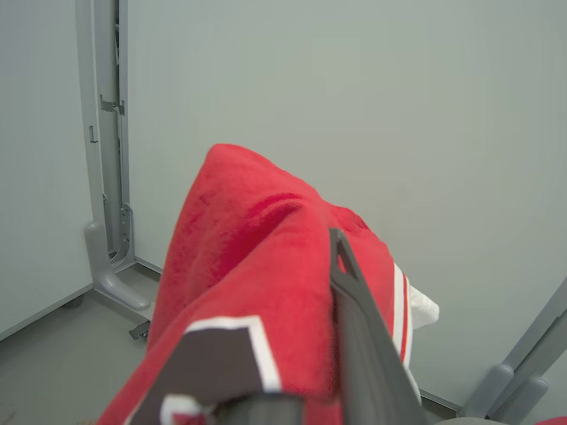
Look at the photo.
From this vantage point, how far off is the point at (63,44)? Use inches. Round it.
approximately 21 in

From this vantage point, how far off is the point at (137,156)? Use inches. Round it.
approximately 30 in

In terms of distance from the camera, does the point at (275,86) exceed the point at (303,224)?
yes

The point at (437,226) is how far from the camera? Use inches. Round it.
approximately 20 in

